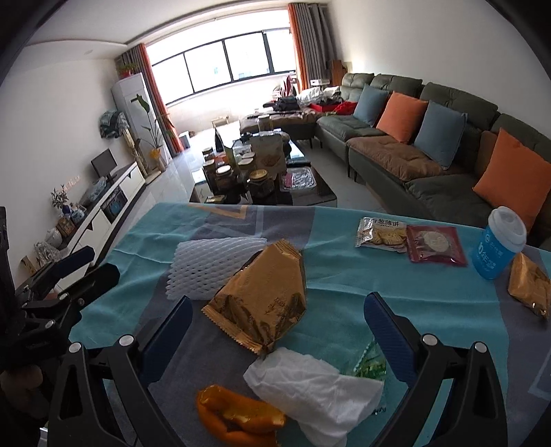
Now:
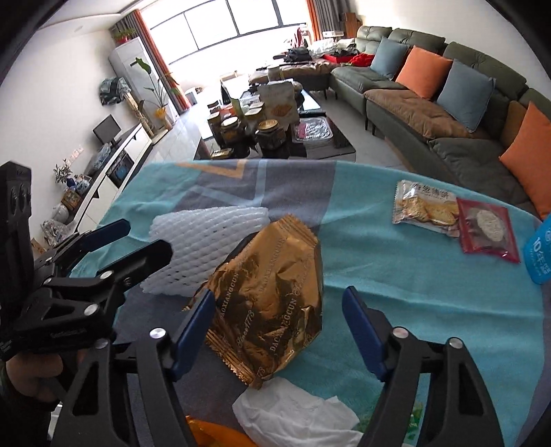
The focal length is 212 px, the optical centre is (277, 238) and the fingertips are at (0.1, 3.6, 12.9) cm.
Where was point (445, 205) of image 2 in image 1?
[395, 230]
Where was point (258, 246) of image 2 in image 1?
[262, 259]
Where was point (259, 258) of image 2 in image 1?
[262, 267]
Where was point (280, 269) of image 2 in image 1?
[277, 273]
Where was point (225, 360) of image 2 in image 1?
[238, 340]
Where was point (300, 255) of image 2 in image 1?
[291, 263]
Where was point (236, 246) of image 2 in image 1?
[245, 262]
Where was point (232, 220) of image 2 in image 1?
[242, 246]
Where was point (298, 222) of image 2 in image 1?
[288, 243]
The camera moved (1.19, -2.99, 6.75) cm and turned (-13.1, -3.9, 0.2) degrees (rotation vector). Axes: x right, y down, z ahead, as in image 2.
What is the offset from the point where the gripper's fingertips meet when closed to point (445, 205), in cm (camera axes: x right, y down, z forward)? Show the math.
Same point in image 1: (395, 230)
Lens distortion: too large to triangulate
Depth ≈ 14.1 cm
Right of the camera ≈ 14.8 cm
Down from the camera ≈ -3.0 cm
From the fingertips = (right, down, depth) - fingertips = (14.8, -3.0, 14.1) - (0.1, 3.6, 12.9) = (14.7, -6.6, 1.2) cm
If I closed now, would that point be between the fingertips? no
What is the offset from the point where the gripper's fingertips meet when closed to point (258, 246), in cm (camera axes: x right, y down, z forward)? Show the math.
Same point in image 1: (262, 259)
Lens distortion: small
With the camera's turn undone = (262, 259) rotated by (13.1, 3.9, -0.2) degrees = (276, 210)
Parallax in y = 210 - 246 = -36 px
Pixels from centre = 210 - 238 = -28 px
Depth = (focal length * move down - pixels from centre * move ahead) / parallax = (212 * (-2.99) - (-28) * 6.75) / (-36) = (-633.88 - (-189)) / (-36) = -444.88 / (-36) = 12.4 cm
Right of the camera = (x - centre x) * depth / focal length = (258 - 277) * 12.4 / 212 = -1.1 cm
Down from the camera = (y - centre y) * depth / focal length = (246 - 238) * 12.4 / 212 = 0.5 cm
From the fingertips = (right, down, depth) - fingertips = (-1.1, 0.5, 12.4) - (0.1, 3.6, 12.9) = (-1.2, -3.1, -0.5) cm
If I closed now, would that point be between the fingertips? no
